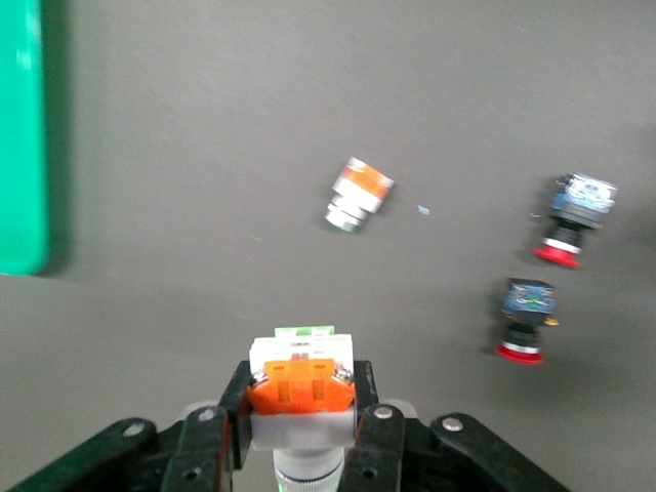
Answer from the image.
Please tell me the depth of pixel x=600, y=333 as seen from the camera.
0.381 m

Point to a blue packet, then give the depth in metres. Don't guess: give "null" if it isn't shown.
null

Point to a whitish-grey button, then give the depth in metres. Don't guess: give "null" if it isn't shown.
x=302, y=380, 0.131 m

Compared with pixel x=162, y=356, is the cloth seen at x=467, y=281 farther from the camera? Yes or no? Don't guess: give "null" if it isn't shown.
null

